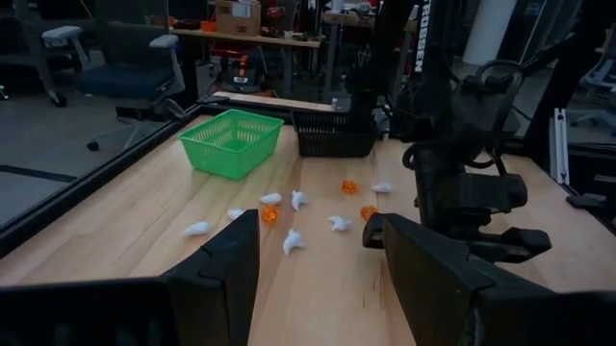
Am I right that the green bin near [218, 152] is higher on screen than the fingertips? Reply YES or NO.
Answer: YES.
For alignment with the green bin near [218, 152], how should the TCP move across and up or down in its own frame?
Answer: Move 143 millimeters to the left and 67 millimeters down.
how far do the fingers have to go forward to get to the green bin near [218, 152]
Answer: 339 millimeters in the pointing direction.
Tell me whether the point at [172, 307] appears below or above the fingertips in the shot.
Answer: In the shot, the point at [172, 307] is below the fingertips.
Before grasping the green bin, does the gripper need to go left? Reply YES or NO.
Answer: YES
